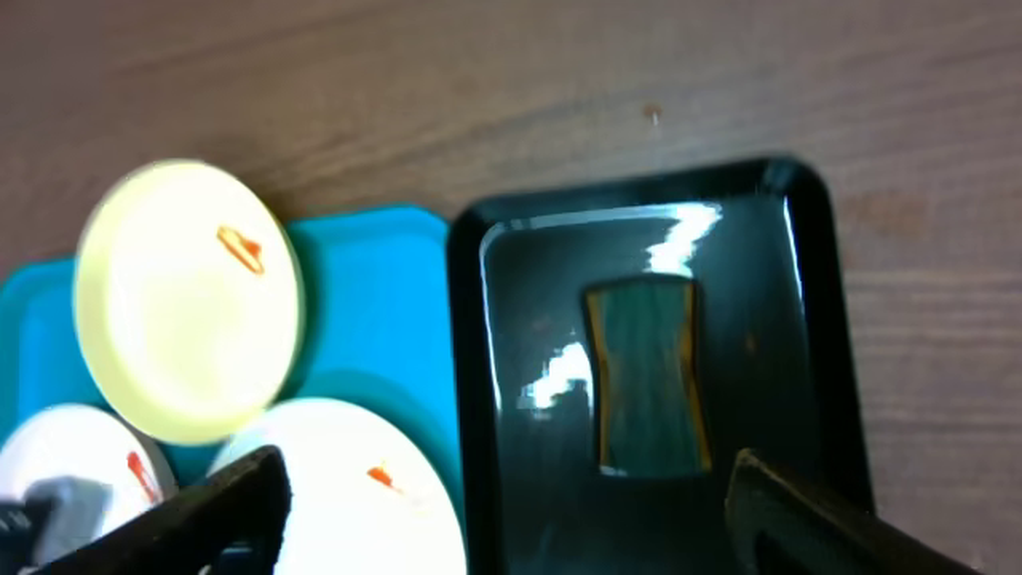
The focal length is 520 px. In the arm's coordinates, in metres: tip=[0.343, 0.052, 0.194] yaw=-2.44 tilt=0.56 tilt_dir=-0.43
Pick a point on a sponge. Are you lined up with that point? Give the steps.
Sponge: pixel (649, 379)
Spot straight below the gripper: (600, 374)
Error right in the image ≈ 0.026 m
Error up in the image ≈ -0.002 m
Image right, in the arm's axes = (cos(yaw), sin(yaw)) = (cos(-2.44), sin(-2.44)) = (-0.764, -0.645)
Image up, in the arm's axes = (-sin(yaw), cos(yaw)) = (0.645, -0.764)
Move = error right * image right + error up * image up = 0.026 * (-0.764, -0.645) + (-0.002) * (0.645, -0.764) = (-0.021, -0.015) m
New position = tip + move = (0.343, 0.052) + (-0.021, -0.015) = (0.322, 0.037) m
Distance to move = sqrt((-0.021)^2 + (-0.015)^2) = 0.026 m
Lined up (within 0.02 m)? 0.026 >= 0.02, so no
